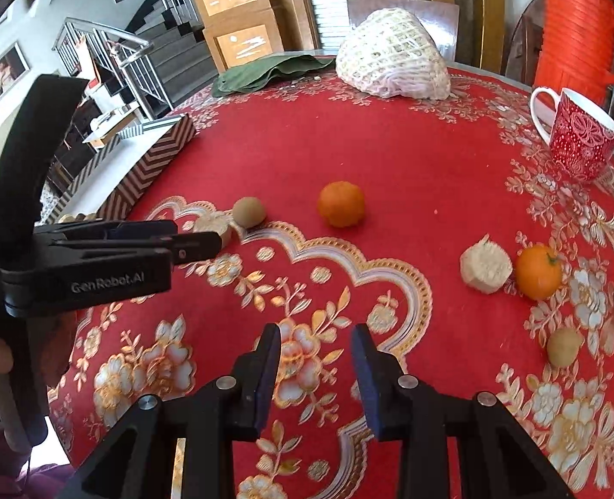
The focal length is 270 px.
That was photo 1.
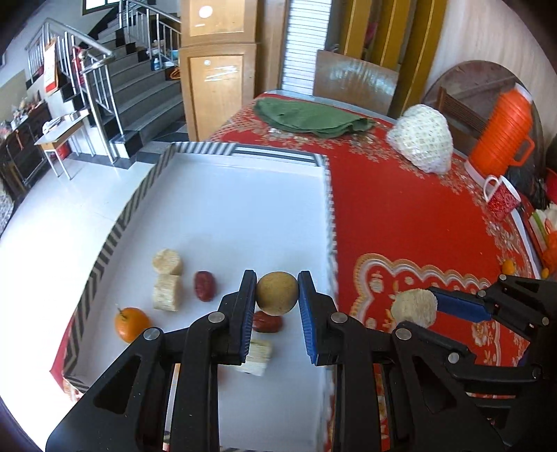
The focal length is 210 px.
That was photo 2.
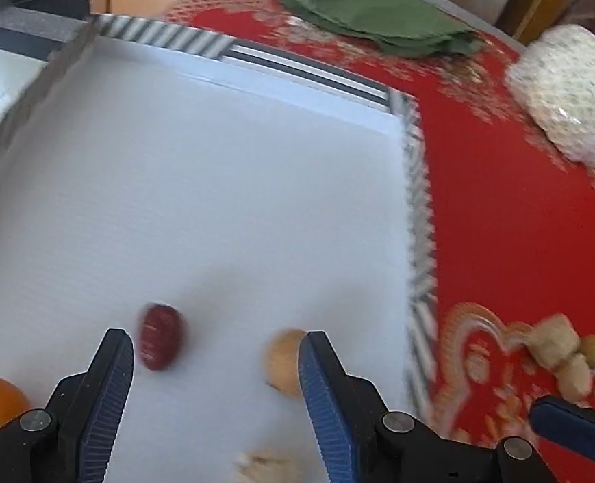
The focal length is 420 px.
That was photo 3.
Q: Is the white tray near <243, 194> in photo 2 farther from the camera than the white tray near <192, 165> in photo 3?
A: yep
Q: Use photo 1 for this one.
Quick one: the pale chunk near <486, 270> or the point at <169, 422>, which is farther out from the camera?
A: the pale chunk near <486, 270>
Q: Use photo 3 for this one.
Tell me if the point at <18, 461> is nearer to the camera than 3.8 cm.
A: nope
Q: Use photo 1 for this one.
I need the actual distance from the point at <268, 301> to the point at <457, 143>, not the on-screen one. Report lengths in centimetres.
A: 23.4 cm
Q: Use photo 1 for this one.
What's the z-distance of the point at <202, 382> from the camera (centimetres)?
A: 14.1 cm
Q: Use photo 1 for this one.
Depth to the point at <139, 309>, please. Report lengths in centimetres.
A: 18.3 cm
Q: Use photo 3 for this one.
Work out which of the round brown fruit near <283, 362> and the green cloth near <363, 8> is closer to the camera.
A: the round brown fruit
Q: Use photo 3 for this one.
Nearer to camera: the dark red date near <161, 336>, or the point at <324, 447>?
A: the point at <324, 447>
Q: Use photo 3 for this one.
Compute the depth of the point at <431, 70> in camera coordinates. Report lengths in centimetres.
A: 38.1 cm
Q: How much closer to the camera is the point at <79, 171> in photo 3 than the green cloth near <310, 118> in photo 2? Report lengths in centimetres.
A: 19.1 cm
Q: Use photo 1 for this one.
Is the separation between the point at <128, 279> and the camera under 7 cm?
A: nope
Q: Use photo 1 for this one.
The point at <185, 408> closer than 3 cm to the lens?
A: nope
